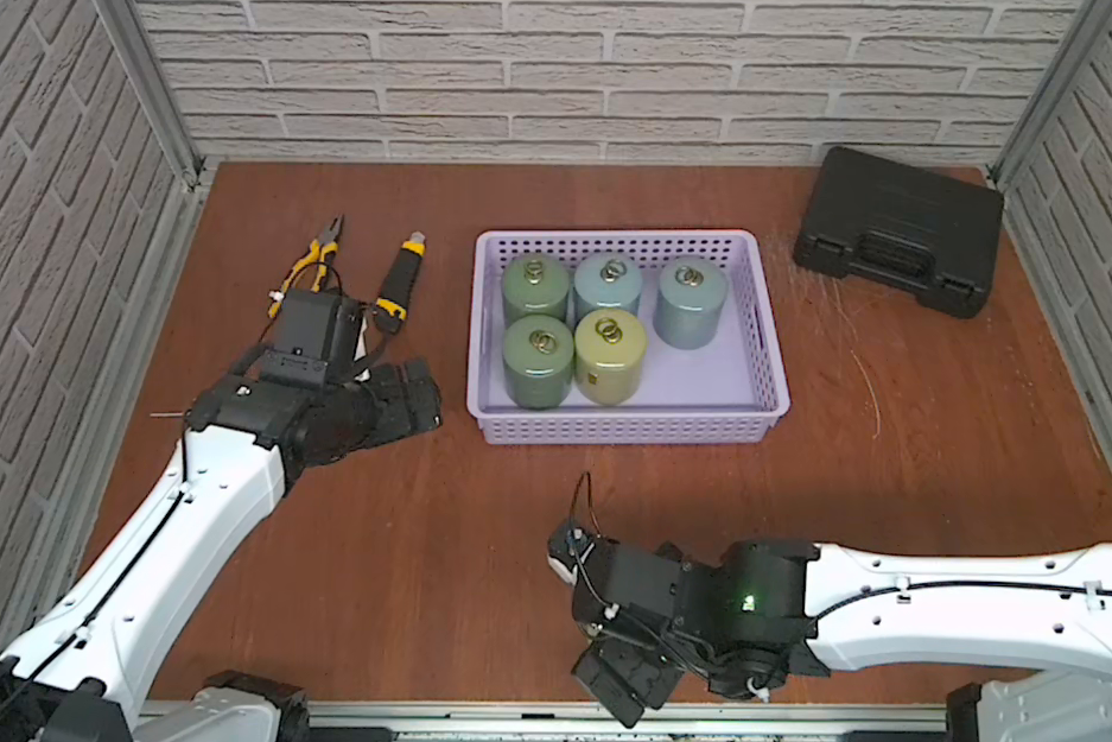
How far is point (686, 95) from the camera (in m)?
1.178
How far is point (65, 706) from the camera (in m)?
0.414
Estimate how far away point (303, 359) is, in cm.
63.9
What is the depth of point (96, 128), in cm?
103.1
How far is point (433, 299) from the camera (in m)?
1.085
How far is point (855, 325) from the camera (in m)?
1.065
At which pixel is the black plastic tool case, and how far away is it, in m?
(935, 234), 1.086 m
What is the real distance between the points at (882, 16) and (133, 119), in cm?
97.3
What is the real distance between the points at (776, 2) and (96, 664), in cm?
95.9
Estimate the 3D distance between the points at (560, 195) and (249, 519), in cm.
73.5
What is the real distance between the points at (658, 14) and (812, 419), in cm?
52.6
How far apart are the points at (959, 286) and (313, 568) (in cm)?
79.9
